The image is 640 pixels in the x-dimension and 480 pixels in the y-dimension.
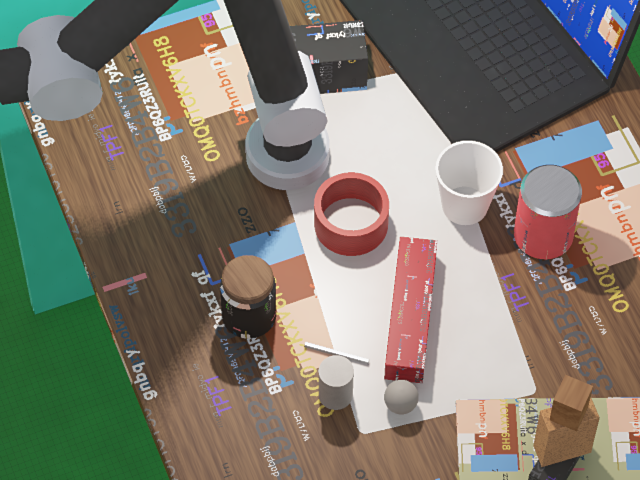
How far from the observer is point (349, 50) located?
9.729ft

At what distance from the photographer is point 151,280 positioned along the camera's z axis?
113.13 inches

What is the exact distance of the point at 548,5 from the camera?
306.2 cm

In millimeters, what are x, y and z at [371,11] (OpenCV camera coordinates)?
(68, -300, 3071)

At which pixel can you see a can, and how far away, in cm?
(547, 211), 280.0 cm

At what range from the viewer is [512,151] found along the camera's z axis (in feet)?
9.76

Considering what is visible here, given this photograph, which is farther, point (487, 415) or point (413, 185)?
point (413, 185)

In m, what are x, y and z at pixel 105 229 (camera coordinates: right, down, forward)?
(-0.267, -0.013, 2.911)

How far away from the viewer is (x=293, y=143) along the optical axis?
286.4 centimetres

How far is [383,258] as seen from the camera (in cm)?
289.2

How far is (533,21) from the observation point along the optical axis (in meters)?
3.06

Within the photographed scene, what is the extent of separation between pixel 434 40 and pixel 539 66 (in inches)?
5.55

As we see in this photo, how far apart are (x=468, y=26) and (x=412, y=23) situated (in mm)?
73

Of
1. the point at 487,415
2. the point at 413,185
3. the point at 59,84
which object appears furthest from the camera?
the point at 413,185

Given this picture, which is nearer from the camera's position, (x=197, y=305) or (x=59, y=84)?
(x=59, y=84)

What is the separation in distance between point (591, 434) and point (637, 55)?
1528 millimetres

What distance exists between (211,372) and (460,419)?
304 millimetres

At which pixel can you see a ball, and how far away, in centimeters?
(401,397), 275.0 centimeters

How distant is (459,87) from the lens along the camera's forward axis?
9.875 ft
